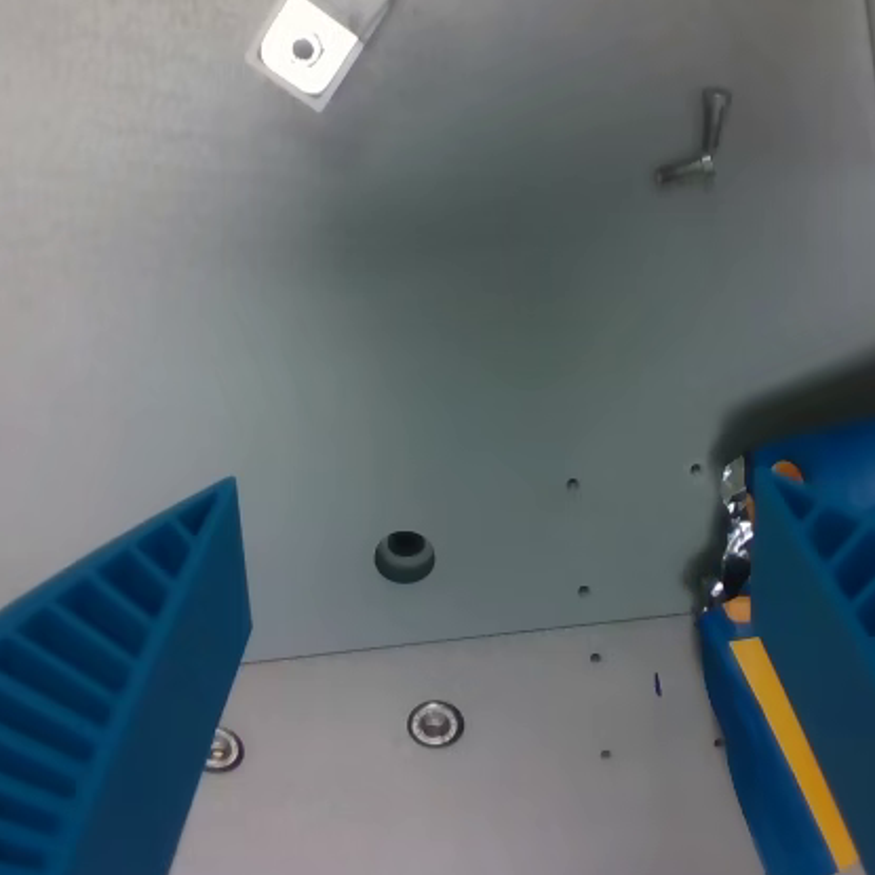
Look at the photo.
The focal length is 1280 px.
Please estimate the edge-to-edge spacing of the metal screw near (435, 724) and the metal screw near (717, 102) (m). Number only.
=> 0.17
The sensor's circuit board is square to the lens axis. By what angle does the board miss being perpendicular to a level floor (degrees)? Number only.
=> 67
